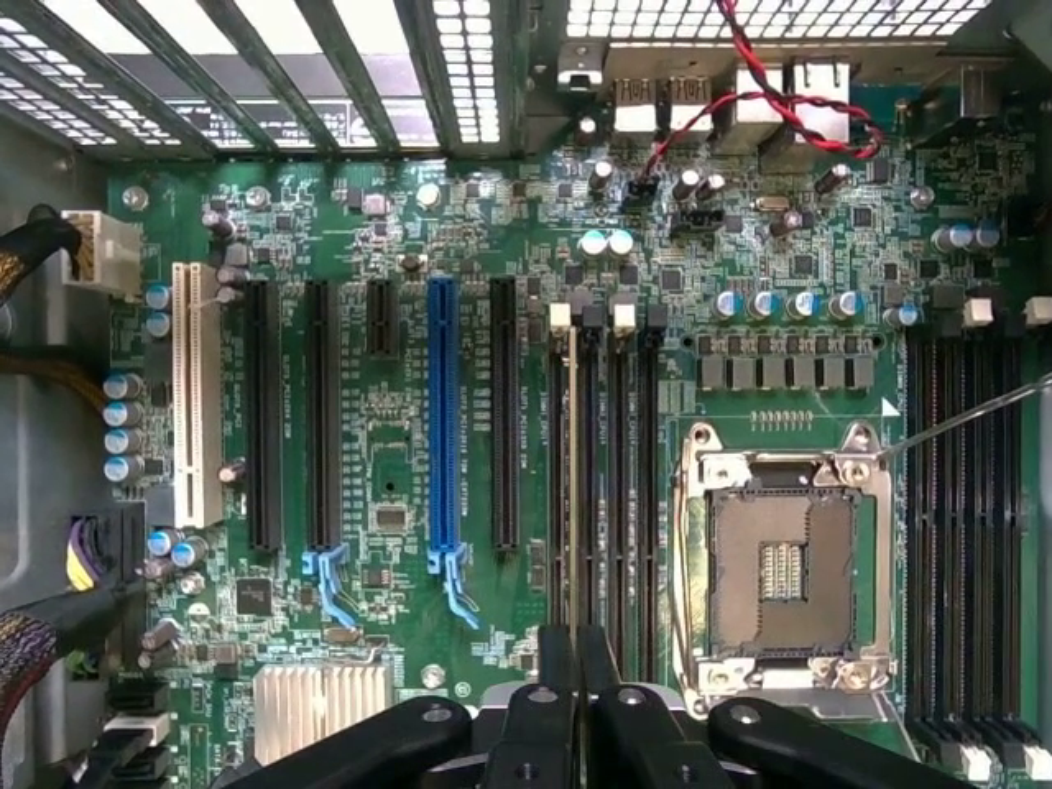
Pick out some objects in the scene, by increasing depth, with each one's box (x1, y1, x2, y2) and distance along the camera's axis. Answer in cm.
- white PCI slot: [173, 263, 224, 529]; 20.8 cm
- cylindrical capacitor: [672, 169, 702, 202]; 21.2 cm
- cylindrical capacitor: [814, 163, 851, 196]; 21.3 cm
- cylindrical capacitor: [102, 401, 145, 427]; 21.4 cm
- blue PCIe slot: [427, 276, 478, 628]; 21.4 cm
- cylindrical capacitor: [769, 210, 802, 238]; 21.4 cm
- cylindrical capacitor: [102, 371, 145, 401]; 21.4 cm
- cylindrical capacitor: [104, 427, 145, 455]; 21.4 cm
- cylindrical capacitor: [588, 159, 615, 192]; 21.4 cm
- cylindrical capacitor: [104, 455, 145, 485]; 21.4 cm
- cylindrical capacitor: [169, 536, 209, 569]; 21.6 cm
- cylindrical capacitor: [145, 312, 171, 340]; 21.6 cm
- black PCIe slot: [304, 281, 342, 551]; 21.7 cm
- black RAM slot: [490, 276, 519, 554]; 21.7 cm
- cylindrical capacitor: [746, 291, 776, 321]; 21.7 cm
- cylindrical capacitor: [786, 291, 817, 321]; 21.8 cm
- black PCIe slot: [243, 281, 283, 552]; 21.8 cm
- cylindrical capacitor: [828, 291, 863, 321]; 21.8 cm
- cylindrical capacitor: [930, 224, 973, 253]; 21.8 cm
- cylindrical capacitor: [140, 618, 181, 651]; 21.8 cm

